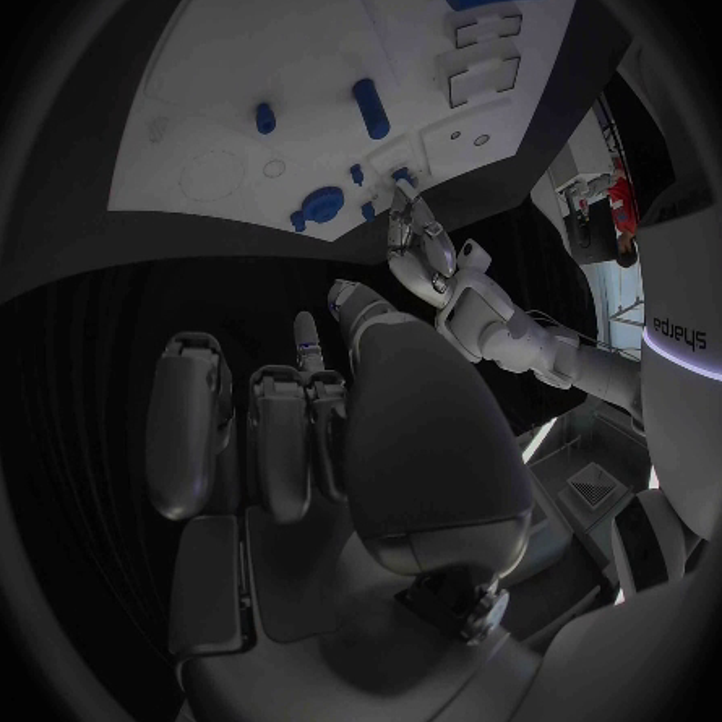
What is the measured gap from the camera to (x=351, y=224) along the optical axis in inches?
16.04

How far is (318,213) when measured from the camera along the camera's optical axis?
0.275 metres

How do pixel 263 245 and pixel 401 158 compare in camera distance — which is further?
pixel 263 245

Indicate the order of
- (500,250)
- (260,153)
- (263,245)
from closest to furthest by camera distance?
(260,153)
(263,245)
(500,250)

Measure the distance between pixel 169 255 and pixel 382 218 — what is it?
0.404 meters

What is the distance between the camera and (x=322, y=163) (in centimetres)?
20.2

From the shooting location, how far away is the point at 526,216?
3.420 ft

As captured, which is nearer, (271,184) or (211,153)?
(211,153)

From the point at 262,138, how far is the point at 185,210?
4.62 inches

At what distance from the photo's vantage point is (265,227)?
295mm

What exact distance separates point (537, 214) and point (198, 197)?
171.0 centimetres

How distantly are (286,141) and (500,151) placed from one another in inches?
12.75

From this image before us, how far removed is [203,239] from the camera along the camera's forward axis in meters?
0.235

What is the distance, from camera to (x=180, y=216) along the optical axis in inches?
6.73

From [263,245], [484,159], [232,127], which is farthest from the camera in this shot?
[263,245]

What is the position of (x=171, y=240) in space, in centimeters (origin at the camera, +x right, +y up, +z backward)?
(-24.2, 12.1, -19.6)

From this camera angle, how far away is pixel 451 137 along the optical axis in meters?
0.197

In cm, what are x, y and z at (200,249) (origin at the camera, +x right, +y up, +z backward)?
(-23.8, 13.1, -25.2)

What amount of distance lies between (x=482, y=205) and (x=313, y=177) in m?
0.530

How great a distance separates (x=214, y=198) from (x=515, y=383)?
4.787 ft

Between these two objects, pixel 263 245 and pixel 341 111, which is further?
pixel 263 245

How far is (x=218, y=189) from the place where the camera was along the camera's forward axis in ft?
0.545

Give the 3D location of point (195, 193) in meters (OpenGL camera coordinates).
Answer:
(-0.165, 0.133, -0.153)
